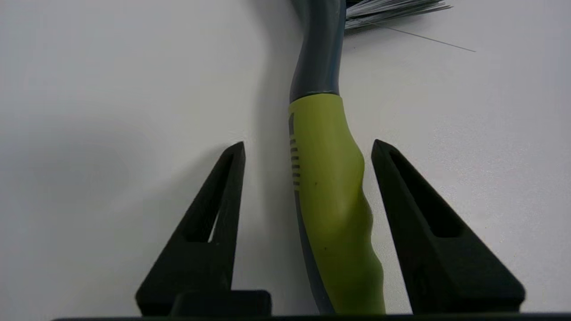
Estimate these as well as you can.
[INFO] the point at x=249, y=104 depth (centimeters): 14
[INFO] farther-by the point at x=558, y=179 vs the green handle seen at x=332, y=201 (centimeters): 4
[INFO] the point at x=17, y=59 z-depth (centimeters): 14
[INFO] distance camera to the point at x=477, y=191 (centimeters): 14
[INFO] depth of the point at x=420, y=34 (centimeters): 15
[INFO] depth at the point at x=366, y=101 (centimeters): 15
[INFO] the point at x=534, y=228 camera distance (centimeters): 14
